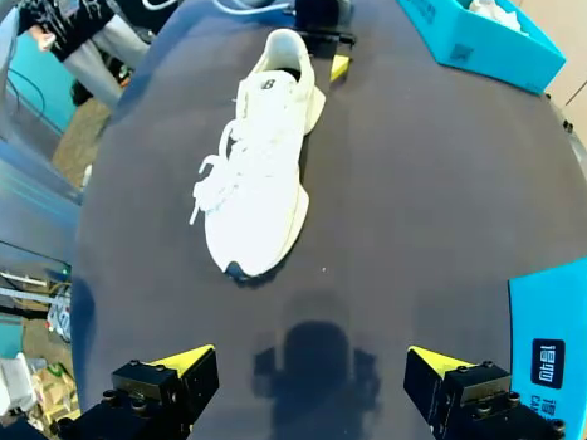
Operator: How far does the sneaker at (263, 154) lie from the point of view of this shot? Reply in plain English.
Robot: The distance from the camera to the sneaker at (263, 154) is 26.2 centimetres.
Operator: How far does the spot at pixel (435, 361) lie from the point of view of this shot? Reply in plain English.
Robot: The distance from the camera to the spot at pixel (435, 361) is 8.3 centimetres.
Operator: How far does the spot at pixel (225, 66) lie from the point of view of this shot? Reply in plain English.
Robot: The distance from the camera to the spot at pixel (225, 66) is 42.1 centimetres.
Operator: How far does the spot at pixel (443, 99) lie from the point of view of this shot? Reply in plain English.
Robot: The distance from the camera to the spot at pixel (443, 99) is 35.7 centimetres.
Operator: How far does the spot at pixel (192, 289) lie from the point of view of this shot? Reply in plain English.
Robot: The distance from the camera to the spot at pixel (192, 289) is 28.8 centimetres.
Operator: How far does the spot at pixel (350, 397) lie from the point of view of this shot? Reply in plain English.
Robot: The distance from the camera to the spot at pixel (350, 397) is 23.1 centimetres.
